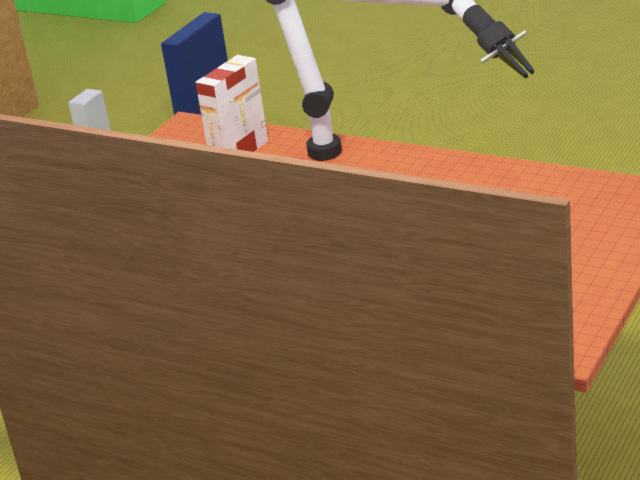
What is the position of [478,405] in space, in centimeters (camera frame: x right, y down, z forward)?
(27.8, 29.0, 244.0)

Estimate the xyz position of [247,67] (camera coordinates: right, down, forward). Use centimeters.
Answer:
(-16.8, -40.1, 323.5)

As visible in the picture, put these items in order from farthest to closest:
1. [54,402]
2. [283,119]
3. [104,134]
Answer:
[283,119], [54,402], [104,134]

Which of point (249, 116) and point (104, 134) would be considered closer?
point (104, 134)

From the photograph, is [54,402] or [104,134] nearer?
[104,134]

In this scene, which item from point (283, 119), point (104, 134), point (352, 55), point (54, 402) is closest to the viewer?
point (104, 134)

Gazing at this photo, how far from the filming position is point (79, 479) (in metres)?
3.138

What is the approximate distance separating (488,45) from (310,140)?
472 millimetres

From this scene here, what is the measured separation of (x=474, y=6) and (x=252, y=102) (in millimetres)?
562

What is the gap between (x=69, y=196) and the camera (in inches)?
105.03

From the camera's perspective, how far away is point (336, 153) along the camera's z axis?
10.650 feet

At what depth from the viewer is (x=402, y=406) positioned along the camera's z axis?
253.1 cm

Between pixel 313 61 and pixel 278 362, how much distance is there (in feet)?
2.704

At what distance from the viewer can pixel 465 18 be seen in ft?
10.455

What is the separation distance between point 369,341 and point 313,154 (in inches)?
33.63

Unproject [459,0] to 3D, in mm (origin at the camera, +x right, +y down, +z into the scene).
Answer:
(321, -552, 3208)

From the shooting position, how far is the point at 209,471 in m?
2.898

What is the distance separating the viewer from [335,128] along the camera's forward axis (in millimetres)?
4813

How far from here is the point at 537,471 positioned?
245.4 cm

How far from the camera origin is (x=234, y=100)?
3.222 metres

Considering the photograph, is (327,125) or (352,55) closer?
(327,125)

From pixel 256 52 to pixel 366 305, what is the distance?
3148 mm

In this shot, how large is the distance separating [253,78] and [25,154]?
755 mm
